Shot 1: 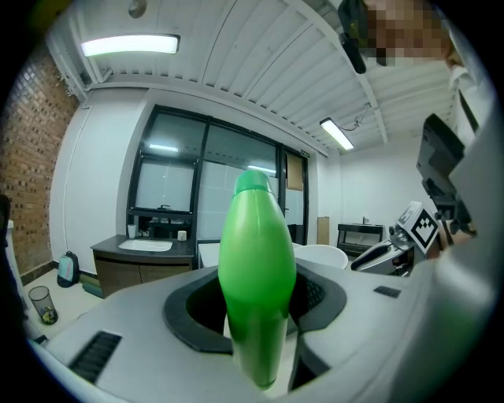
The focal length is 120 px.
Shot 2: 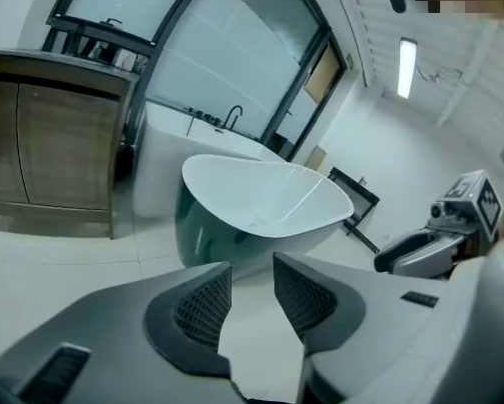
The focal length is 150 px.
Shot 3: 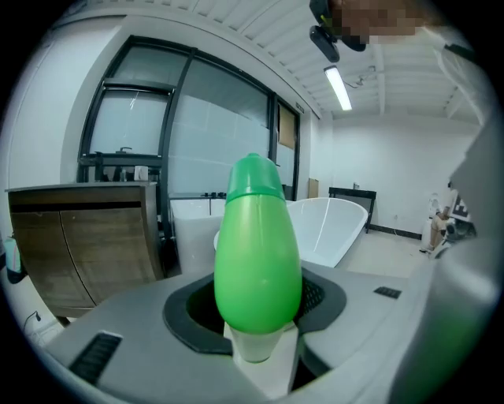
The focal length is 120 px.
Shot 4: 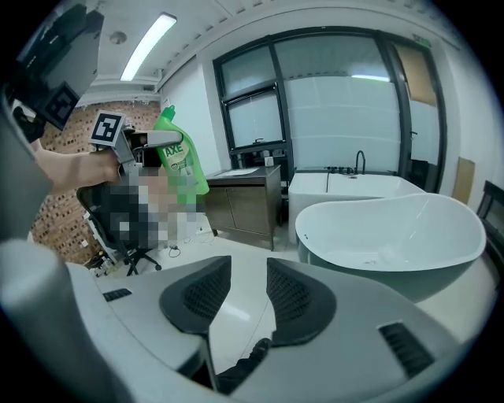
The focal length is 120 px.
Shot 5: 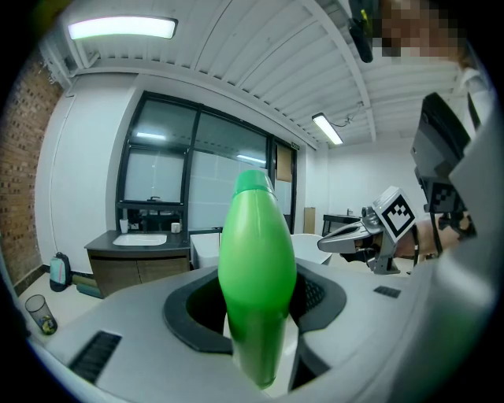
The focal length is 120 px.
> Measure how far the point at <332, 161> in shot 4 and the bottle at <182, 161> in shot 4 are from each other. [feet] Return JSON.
{"result_ft": 5.5}
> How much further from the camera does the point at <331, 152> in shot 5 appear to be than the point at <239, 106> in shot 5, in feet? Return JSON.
{"result_ft": 4.0}
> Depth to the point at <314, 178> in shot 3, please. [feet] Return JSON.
{"result_ft": 8.2}
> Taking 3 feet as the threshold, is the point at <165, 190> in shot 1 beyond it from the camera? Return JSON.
{"result": true}
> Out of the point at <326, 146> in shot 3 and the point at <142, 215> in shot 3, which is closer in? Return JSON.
{"result": "point at <142, 215> in shot 3"}
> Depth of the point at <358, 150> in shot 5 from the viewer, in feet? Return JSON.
{"result_ft": 7.5}
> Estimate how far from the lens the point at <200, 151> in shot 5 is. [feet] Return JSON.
{"result_ft": 5.4}
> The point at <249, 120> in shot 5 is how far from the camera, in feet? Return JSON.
{"result_ft": 6.5}
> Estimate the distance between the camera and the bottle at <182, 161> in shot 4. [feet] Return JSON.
{"result_ft": 0.8}
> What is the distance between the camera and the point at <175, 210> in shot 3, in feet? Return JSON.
{"result_ft": 2.4}
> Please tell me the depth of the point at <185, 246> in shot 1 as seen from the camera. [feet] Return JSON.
{"result_ft": 3.0}
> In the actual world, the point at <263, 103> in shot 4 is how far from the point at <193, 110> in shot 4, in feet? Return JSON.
{"result_ft": 3.4}
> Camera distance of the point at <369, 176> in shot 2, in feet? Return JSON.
{"result_ft": 8.0}
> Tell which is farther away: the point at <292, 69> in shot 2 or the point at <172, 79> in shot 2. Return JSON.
{"result": "point at <292, 69> in shot 2"}
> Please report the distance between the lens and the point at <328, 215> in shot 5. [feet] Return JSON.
{"result_ft": 8.2}
